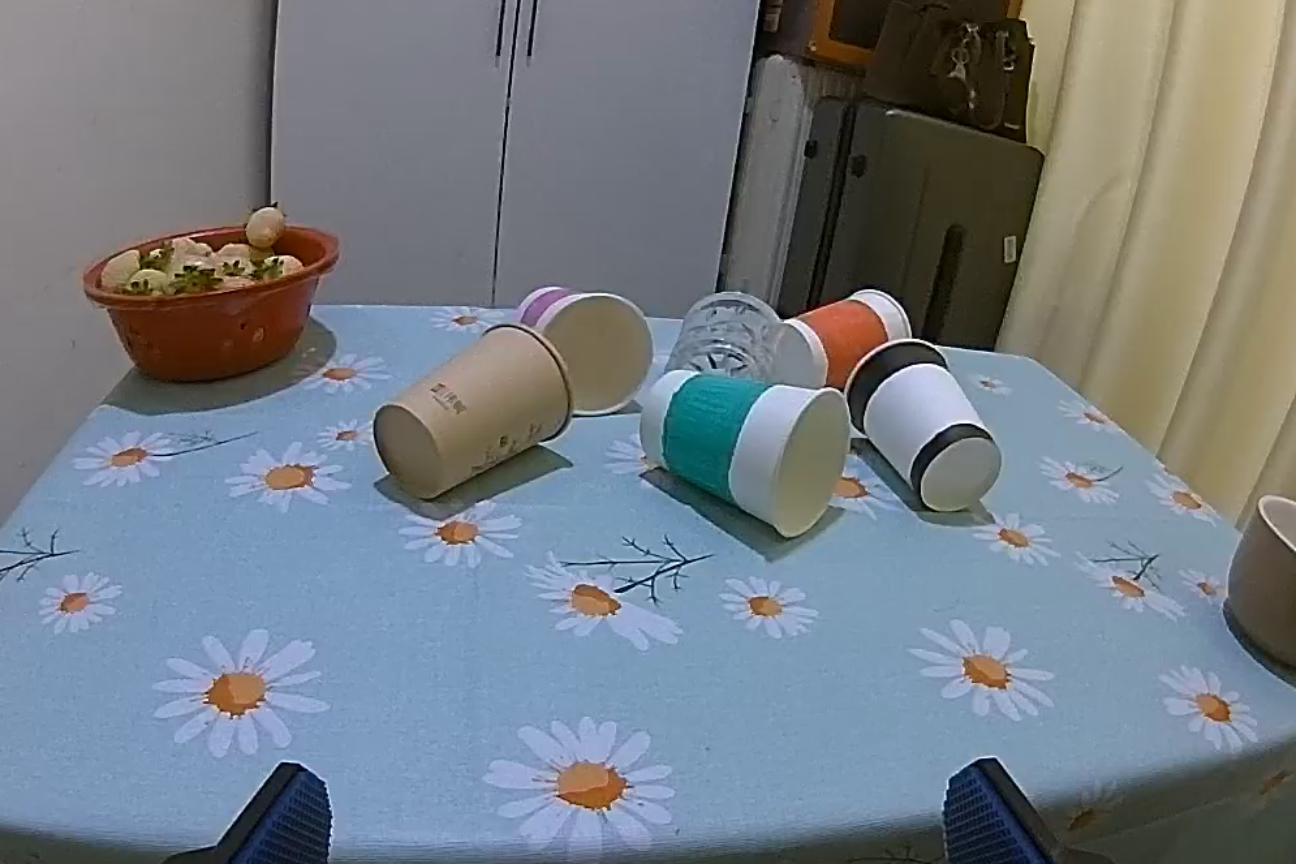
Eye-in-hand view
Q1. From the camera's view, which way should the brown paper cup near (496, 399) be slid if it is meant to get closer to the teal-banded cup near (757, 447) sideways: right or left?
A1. right

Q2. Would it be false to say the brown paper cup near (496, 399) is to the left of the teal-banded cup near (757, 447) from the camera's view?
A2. no

